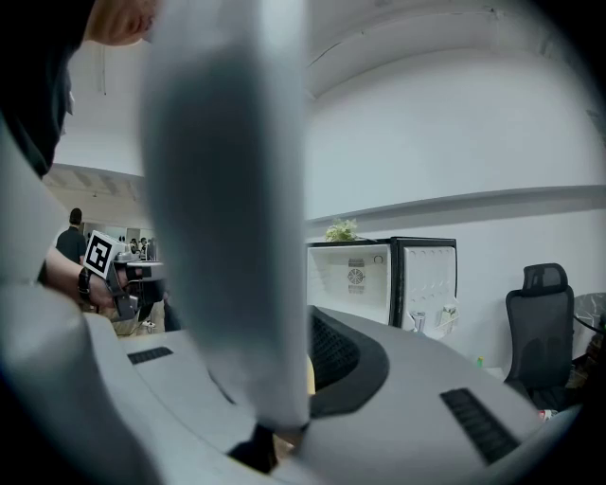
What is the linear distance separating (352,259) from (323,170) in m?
0.901

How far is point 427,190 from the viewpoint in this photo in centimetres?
70.7

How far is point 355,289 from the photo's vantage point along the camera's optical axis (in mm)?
730

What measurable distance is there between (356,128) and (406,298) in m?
1.343

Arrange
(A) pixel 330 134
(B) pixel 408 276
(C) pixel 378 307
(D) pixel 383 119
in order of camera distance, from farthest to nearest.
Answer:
(A) pixel 330 134
(D) pixel 383 119
(C) pixel 378 307
(B) pixel 408 276

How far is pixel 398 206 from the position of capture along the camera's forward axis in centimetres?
84.7

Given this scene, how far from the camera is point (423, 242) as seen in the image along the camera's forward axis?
0.442 m

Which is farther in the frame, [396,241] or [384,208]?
[384,208]

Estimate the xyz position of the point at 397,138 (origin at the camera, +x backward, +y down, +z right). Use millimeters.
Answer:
(-819, -753, 690)

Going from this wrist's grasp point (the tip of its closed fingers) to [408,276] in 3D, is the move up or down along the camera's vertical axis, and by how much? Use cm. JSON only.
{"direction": "down", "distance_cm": 6.8}

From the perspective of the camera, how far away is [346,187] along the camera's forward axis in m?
1.089

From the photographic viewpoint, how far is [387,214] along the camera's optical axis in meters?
0.932

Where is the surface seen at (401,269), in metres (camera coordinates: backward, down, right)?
(-0.412, 0.096, 0.320)

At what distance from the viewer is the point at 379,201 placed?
914mm

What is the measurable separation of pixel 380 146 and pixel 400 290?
105.2cm

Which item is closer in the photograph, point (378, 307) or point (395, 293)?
point (395, 293)

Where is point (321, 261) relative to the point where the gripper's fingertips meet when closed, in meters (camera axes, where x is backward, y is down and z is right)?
(-0.680, 0.068, 0.103)

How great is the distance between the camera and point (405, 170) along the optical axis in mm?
795

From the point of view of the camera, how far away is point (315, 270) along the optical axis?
75.4 cm

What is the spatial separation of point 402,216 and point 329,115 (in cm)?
127.4

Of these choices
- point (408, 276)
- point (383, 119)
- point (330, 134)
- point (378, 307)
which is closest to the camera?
point (408, 276)

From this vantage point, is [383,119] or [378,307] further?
[383,119]

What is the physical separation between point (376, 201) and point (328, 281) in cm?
64.5

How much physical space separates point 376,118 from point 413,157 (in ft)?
1.636

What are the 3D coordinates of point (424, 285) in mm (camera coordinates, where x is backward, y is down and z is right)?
(-423, 167, 444)

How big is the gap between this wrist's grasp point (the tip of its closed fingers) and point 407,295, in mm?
484
